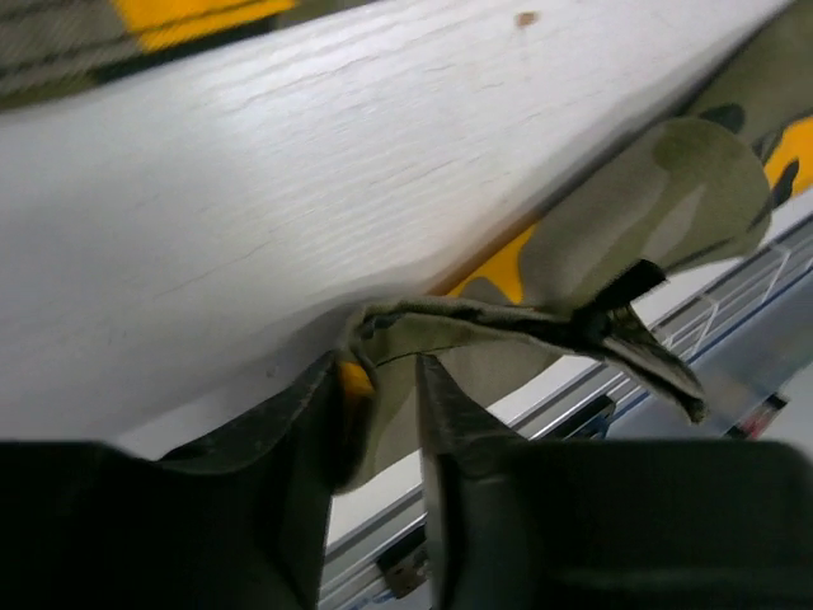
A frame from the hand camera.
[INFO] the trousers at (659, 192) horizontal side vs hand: Right
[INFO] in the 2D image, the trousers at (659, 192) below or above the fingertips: Above
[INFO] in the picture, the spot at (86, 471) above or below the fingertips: Below
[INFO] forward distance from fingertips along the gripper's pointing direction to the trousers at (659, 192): 5.2 cm
